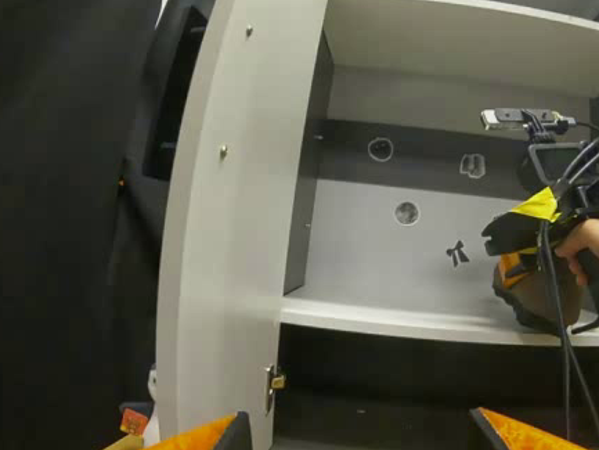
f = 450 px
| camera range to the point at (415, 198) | 859 mm. |
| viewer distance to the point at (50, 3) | 854 mm. |
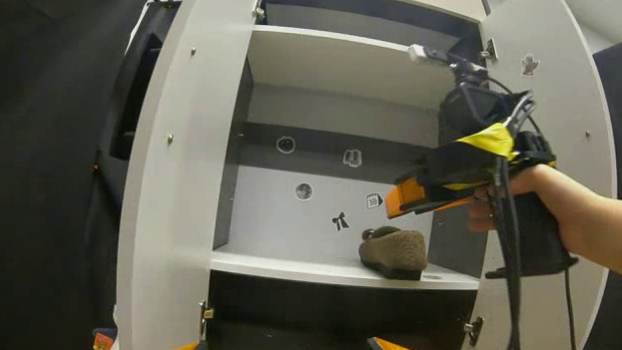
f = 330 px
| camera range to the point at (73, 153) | 824 mm. |
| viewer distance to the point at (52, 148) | 734 mm. |
